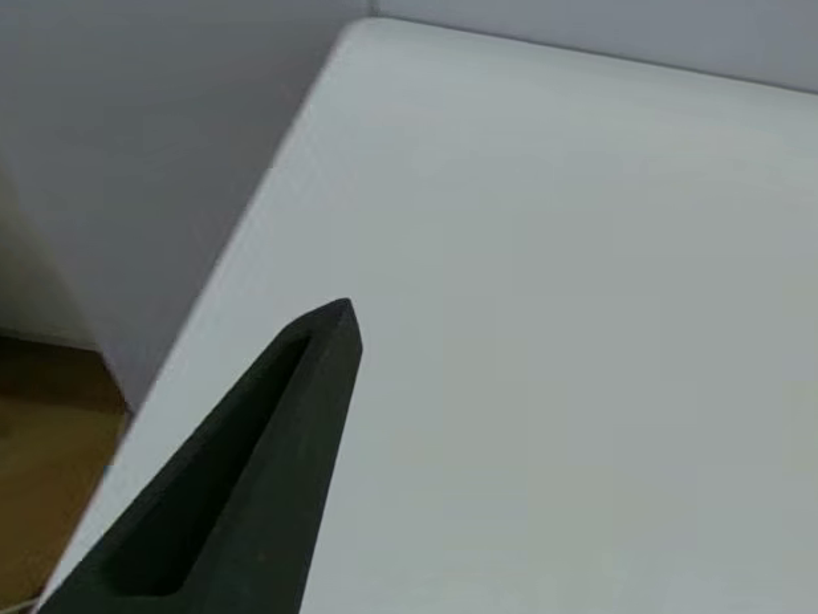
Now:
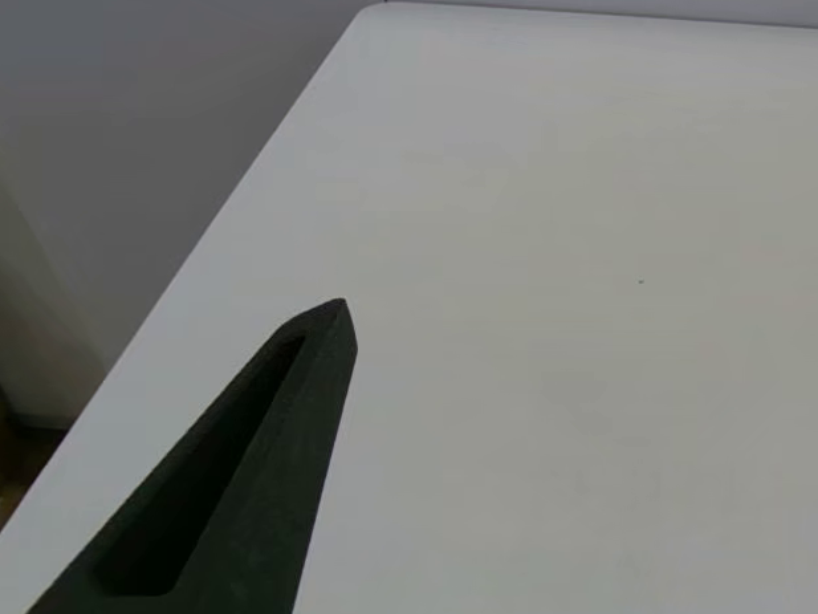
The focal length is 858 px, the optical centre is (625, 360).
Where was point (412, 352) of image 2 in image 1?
[383, 447]
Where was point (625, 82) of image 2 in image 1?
[596, 145]
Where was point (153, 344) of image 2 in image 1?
[152, 424]
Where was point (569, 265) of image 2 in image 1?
[526, 361]
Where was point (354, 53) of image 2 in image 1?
[341, 87]
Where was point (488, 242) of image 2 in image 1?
[456, 328]
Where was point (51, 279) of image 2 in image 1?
[22, 215]
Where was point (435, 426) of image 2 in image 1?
[399, 526]
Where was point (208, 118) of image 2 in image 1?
[190, 96]
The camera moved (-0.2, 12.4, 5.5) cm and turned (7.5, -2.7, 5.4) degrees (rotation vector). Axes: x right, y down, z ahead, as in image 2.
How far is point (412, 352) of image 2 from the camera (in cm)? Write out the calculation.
Same point in image 1: (383, 447)
Lens distortion: small
With the camera's turn undone = (383, 447) rotated by (-7.5, 2.7, -5.4) degrees = (436, 582)
Parallax in y = 582 − 352 = 230 px
Pixels from centre = 582 − 360 = 222 px
Depth = (focal length × move down − pixels from centre × move ahead) / parallax = (858 × 12.4 − 222 × 5.5) / 230 = (10639.2 − 1221) / 230 = 9418.2 / 230 = 40.9 cm
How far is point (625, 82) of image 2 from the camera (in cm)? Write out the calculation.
Same point in image 1: (596, 145)
Lens distortion: small
With the camera's turn undone = (596, 145) rotated by (-7.5, 2.7, -5.4) degrees = (622, 263)
Parallax in y = 263 − 82 = 181 px
Pixels from centre = 263 − 360 = -97 px
Depth = (focal length × move down − pixels from centre × move ahead) / parallax = (858 × 12.4 − (-97) × 5.5) / 181 = (10639.2 − (-533.5)) / 181 = 11172.7 / 181 = 61.7 cm
